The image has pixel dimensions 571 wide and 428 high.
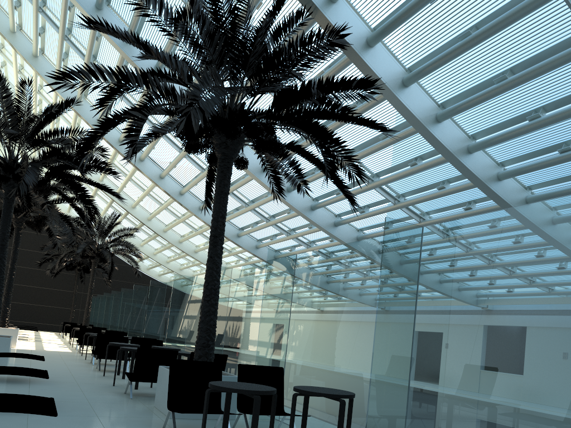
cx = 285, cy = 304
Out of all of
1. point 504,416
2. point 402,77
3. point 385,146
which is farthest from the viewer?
point 385,146

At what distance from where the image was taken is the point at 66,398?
7598 millimetres

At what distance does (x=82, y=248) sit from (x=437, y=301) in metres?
21.1

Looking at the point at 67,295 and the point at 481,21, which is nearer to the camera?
the point at 481,21

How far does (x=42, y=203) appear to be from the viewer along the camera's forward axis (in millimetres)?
13765

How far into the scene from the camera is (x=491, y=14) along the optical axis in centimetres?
734

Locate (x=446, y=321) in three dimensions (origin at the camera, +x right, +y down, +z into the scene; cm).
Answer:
(158, 17, 478)

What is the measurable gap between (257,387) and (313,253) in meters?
2.93

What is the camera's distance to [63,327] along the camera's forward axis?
27685 millimetres

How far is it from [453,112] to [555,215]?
5.74 metres

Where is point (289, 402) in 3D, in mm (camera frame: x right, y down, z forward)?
(63, 1488, 7359)

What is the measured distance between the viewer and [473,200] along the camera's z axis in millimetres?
11777

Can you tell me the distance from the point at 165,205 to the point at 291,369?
15898mm

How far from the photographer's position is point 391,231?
5.05 metres

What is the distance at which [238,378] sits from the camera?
6.55 meters

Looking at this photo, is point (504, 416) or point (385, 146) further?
point (385, 146)

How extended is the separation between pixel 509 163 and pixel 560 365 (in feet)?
24.8

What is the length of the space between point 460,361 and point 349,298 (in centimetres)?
201

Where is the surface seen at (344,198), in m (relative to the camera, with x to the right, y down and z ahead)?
(1.63, -2.94, 13.44)

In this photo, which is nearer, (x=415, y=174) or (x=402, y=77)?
(x=402, y=77)

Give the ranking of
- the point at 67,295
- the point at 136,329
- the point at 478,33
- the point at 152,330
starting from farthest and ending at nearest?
the point at 67,295 > the point at 136,329 > the point at 152,330 > the point at 478,33

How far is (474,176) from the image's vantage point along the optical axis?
9.72 meters

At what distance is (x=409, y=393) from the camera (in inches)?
202
